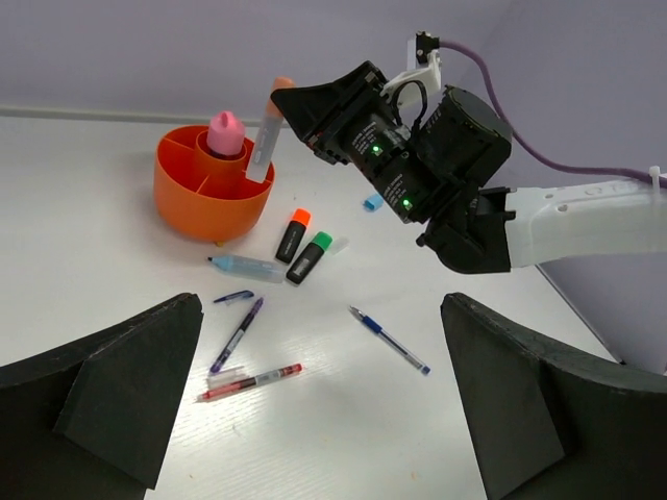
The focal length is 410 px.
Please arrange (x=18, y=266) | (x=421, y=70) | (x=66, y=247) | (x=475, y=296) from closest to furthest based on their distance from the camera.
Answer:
(x=421, y=70) < (x=18, y=266) < (x=66, y=247) < (x=475, y=296)

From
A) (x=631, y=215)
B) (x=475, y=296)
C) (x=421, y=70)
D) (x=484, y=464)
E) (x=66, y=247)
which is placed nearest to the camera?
(x=484, y=464)

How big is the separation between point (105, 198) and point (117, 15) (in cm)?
26.1

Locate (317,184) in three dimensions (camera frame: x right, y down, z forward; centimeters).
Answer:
(-3.4, -12.5, 72.0)

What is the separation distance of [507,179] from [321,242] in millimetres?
530

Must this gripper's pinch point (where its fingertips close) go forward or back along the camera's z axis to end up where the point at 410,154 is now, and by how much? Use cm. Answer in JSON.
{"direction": "forward", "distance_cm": 22.3}

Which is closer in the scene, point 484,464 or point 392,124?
point 484,464

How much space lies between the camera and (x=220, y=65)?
682mm

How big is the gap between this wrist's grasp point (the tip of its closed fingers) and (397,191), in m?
0.243

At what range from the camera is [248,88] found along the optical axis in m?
0.740

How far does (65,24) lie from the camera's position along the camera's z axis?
54.2 cm

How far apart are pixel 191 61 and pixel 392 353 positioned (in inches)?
21.79

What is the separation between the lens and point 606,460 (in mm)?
62

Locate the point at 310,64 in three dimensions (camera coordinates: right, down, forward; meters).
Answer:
(-0.049, -0.359, 0.759)

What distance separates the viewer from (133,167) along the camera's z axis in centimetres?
58.1

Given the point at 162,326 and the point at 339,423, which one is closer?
the point at 162,326

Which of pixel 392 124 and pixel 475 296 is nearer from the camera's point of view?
pixel 392 124

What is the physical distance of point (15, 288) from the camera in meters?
0.413

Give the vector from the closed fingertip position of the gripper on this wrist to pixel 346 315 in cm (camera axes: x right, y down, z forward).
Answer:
(2.0, 6.5, 40.8)

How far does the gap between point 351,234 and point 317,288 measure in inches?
5.43

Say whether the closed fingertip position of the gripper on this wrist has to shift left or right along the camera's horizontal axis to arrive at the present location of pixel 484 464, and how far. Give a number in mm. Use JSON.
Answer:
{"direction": "right", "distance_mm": 47}

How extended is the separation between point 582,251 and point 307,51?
0.597 metres

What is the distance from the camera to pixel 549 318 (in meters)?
0.731

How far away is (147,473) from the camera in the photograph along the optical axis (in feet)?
0.359

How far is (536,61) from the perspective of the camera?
0.822 meters

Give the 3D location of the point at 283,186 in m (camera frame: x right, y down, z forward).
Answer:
(-0.087, -0.115, 0.680)

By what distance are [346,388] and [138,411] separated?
40.3cm
